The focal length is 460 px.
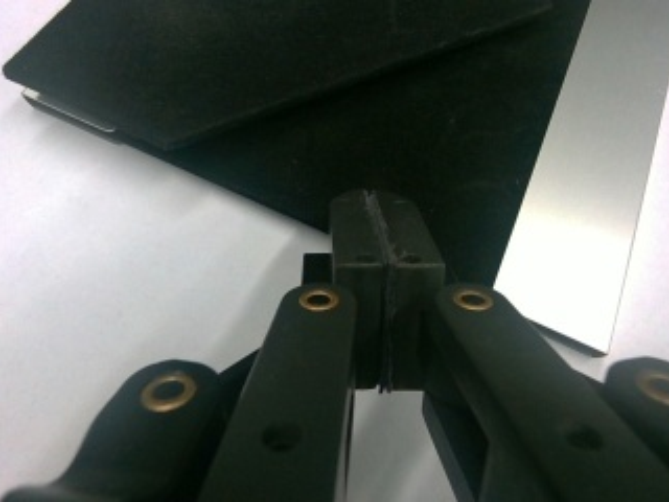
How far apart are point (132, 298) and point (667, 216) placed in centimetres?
14.0

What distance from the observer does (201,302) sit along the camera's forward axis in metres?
0.108

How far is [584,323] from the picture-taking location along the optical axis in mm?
108

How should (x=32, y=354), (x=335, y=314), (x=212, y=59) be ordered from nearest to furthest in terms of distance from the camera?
1. (x=335, y=314)
2. (x=32, y=354)
3. (x=212, y=59)

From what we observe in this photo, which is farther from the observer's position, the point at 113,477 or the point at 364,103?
the point at 364,103

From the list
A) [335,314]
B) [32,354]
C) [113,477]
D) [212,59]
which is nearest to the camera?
[113,477]

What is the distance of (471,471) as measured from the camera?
6.3 centimetres

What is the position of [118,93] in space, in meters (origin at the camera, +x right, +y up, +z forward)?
(-0.058, 0.042, 0.121)

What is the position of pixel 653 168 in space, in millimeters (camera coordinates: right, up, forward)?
(91, 23, 127)

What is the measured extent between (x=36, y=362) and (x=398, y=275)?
8.3 cm

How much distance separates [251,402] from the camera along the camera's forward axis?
0.054 m

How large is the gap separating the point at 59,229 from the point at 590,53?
0.535ft

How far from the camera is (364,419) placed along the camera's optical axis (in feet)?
0.324

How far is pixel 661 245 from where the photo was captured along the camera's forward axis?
0.117 meters

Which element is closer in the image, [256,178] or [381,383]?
[381,383]

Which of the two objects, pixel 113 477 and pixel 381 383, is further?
pixel 381 383

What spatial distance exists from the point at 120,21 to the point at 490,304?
0.417 ft

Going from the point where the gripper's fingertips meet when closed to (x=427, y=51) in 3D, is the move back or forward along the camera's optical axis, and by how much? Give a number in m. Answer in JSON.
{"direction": "forward", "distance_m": 0.022}

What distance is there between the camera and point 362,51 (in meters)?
0.127

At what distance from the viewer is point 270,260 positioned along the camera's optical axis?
0.112 metres

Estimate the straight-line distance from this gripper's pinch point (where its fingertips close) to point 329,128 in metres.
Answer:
0.029

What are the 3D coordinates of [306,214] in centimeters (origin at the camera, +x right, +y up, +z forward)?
(-0.7, 0.9, 11.2)

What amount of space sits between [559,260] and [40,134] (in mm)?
141

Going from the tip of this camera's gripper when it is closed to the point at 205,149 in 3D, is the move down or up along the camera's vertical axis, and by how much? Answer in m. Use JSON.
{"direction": "up", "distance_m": 0.022}

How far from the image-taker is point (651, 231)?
0.390ft

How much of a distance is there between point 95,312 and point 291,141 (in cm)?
6.2

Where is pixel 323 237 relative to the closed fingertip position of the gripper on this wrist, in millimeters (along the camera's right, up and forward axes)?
(-9, -1, 2)
